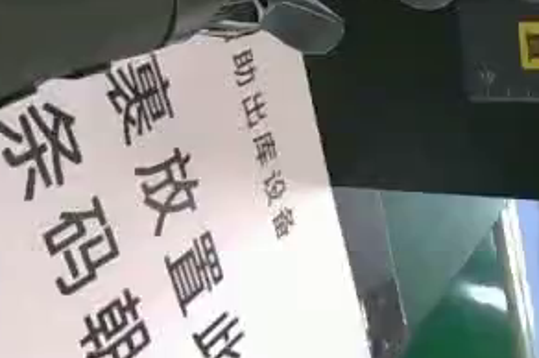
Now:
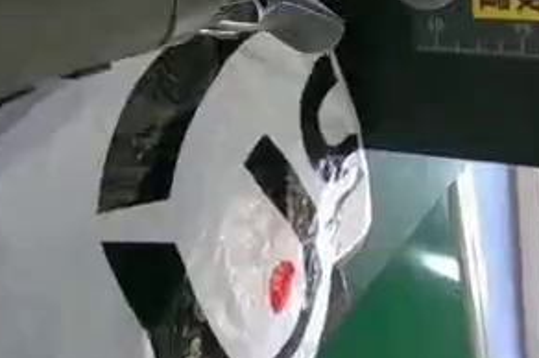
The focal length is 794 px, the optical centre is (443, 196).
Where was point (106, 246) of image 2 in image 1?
moved
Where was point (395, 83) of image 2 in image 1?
[448, 132]
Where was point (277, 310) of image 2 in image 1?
moved
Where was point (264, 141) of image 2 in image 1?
moved
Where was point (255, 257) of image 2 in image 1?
moved
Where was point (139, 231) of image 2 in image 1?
moved
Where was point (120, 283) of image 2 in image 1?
moved
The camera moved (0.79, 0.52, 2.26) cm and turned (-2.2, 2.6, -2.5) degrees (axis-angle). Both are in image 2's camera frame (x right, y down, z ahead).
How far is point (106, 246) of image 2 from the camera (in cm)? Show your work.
Match in image 1: it moved, so can't triangulate
Depth ≈ 24.3 cm
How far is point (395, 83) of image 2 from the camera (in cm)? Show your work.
Match in image 1: (448, 132)
Lens distortion: small
Corrected for the turn = (448, 132) rotated by (2.2, -2.6, 2.5) degrees = (415, 101)
Shift in x = 415 - 395 = 20 px
Pixels from centre = 415 - 443 = -28 px
Depth = (focal length × move right - pixels from centre × move ahead) / shift = (794 × 0.79 - (-28) × 2.26) / 20 = (627.26 - (-63.28)) / 20 = 690.54 / 20 = 34.5 cm
